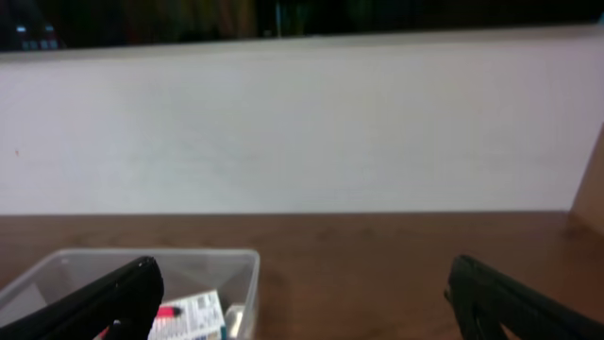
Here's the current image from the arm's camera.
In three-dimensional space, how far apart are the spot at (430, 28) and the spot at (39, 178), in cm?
92.7
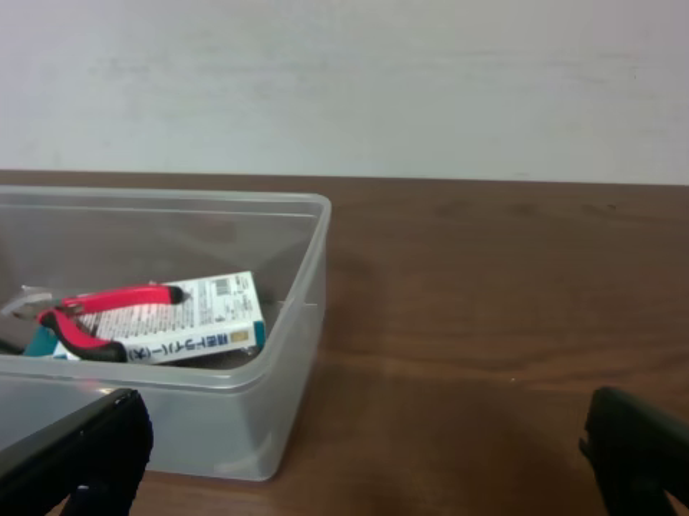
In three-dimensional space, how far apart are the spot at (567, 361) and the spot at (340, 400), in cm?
16.4
